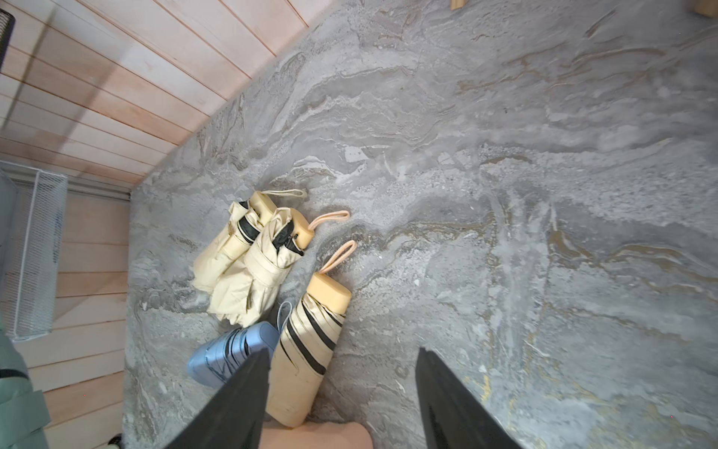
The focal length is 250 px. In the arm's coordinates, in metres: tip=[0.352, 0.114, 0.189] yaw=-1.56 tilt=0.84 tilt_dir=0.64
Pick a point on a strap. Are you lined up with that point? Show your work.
Strap: pixel (340, 216)
Going straight down, the gripper lands at: (448, 309)
Offset right in the picture ≈ -0.122 m
Offset up in the picture ≈ 0.097 m
Picture right, in the arm's axes = (cos(yaw), sin(yaw)) = (cos(-1.56), sin(-1.56)) = (0.011, -1.000)
Picture up, in the arm's axes = (-sin(yaw), cos(yaw)) = (1.000, 0.011)
Move = offset right × picture right + offset up × picture up = -0.122 × (0.011, -1.000) + 0.097 × (1.000, 0.011) = (0.096, 0.123) m
Target = tip + move = (0.352, 0.114) + (0.096, 0.123) = (0.448, 0.237) m
Distance to move = √(0.096² + 0.123²) = 0.156 m
Lined up (within 0.02 m)? 0.156 ≥ 0.02, so no
